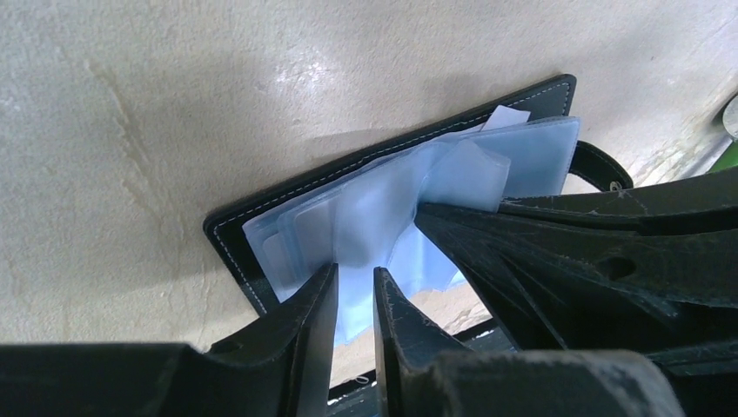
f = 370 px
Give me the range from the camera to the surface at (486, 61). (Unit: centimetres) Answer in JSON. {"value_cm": 13.6}
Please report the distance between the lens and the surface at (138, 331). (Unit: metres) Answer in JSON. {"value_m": 0.140}
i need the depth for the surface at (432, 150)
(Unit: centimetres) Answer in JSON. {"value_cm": 14.3}
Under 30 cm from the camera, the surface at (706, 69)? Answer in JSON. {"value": true}
